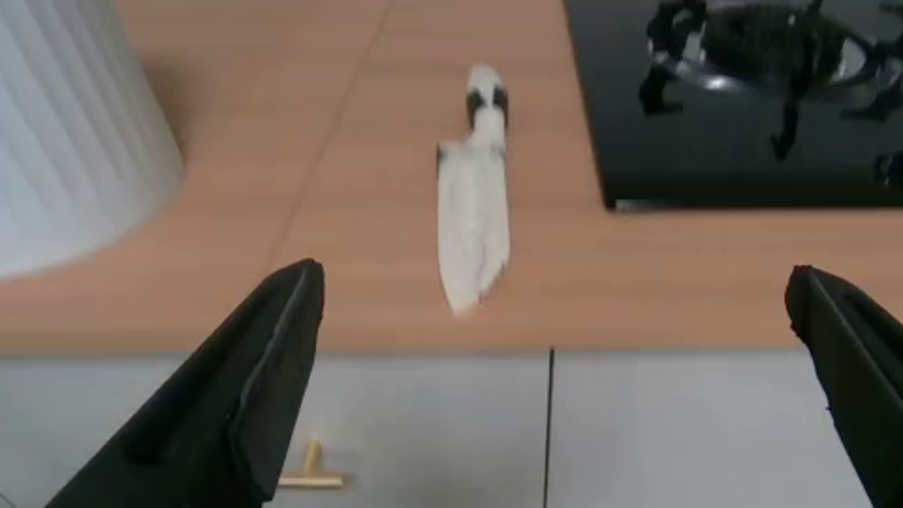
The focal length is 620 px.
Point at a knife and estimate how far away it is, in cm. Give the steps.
Pixel: (476, 204)
Endpoints: (437, 190), (506, 190)
Span in pixels = 506 − 437 = 69 px
Actual span ≈ 4.2 cm
Distance = focal length × actual span ÷ span in pixels = 620 × 4.2 ÷ 69 = 37.7 cm
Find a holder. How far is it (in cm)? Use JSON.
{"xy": [19, 111], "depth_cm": 30.3}
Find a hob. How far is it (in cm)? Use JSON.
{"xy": [800, 72], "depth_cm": 49.8}
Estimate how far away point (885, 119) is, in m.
0.452
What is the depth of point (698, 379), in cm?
34.0
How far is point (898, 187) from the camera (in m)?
0.395
